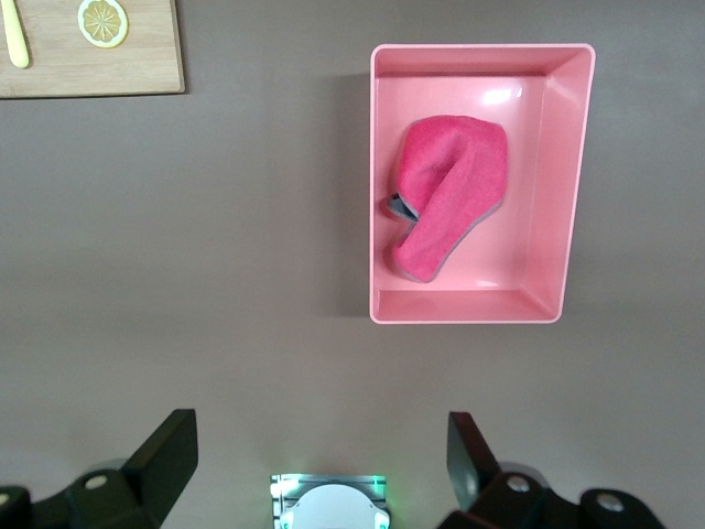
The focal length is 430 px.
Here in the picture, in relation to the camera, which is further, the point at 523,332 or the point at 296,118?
the point at 523,332

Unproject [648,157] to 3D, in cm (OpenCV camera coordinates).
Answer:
(39.9, -14.9, 57.5)

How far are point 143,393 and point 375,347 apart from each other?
37.9 centimetres

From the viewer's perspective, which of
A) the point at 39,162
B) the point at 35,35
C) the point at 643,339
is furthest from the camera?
the point at 643,339

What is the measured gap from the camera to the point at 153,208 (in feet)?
1.971

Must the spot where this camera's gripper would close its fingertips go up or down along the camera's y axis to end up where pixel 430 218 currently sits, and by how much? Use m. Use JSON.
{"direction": "up", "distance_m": 0.122}

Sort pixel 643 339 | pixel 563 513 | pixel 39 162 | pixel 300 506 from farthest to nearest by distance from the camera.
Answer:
pixel 300 506, pixel 643 339, pixel 39 162, pixel 563 513

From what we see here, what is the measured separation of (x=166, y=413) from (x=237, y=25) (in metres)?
0.588

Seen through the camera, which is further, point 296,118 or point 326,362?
point 326,362

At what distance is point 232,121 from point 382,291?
0.314 metres

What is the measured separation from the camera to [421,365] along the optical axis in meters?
0.662

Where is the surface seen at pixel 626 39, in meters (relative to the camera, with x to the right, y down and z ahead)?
(0.345, -0.289, 0.537)

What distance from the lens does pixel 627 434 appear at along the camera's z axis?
27.28 inches

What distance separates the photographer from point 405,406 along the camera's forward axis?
0.682 metres

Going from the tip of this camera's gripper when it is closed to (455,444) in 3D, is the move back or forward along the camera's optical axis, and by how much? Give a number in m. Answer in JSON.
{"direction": "back", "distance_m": 0.026}

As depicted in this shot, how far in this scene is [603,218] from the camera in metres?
0.599

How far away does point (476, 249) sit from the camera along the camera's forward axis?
61.6cm

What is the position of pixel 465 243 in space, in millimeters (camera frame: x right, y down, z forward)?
(159, -33, 614)

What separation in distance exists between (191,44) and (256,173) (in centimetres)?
18.0

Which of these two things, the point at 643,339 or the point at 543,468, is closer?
the point at 643,339

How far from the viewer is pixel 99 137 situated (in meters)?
0.575

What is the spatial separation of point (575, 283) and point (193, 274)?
56.3 centimetres

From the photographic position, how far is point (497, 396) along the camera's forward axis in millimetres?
675

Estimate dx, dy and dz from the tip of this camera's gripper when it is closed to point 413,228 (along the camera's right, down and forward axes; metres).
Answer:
(0.090, -0.111, 0.415)

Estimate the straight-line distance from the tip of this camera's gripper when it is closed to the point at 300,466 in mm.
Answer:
624

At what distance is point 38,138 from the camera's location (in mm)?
575

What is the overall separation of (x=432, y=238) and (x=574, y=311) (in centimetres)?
25.5
